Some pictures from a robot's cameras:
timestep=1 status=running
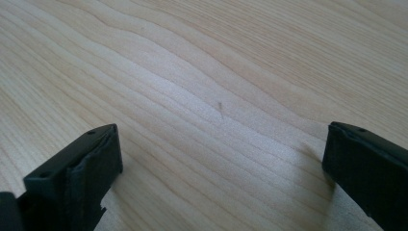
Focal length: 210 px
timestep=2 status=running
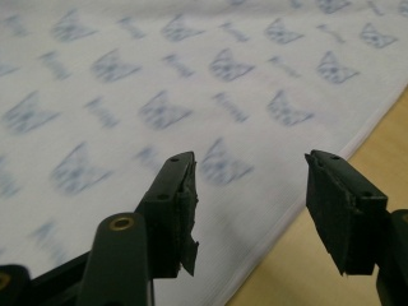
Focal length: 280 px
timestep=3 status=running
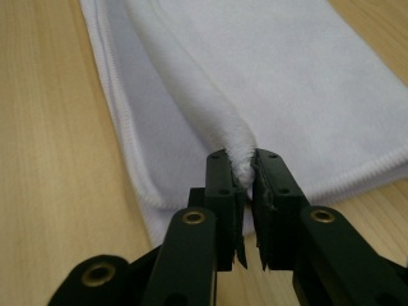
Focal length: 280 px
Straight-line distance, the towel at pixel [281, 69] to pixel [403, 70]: 0.105 m.
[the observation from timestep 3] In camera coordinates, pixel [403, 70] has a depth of 0.215 m.
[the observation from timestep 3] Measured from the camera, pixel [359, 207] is 0.157 m away.
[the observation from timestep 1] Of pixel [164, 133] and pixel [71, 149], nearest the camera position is pixel [71, 149].
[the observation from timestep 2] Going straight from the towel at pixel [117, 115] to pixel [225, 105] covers 0.068 m.
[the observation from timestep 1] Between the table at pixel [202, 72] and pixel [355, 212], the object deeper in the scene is the table at pixel [202, 72].
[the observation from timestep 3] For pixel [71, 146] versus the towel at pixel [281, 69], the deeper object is the towel at pixel [281, 69].
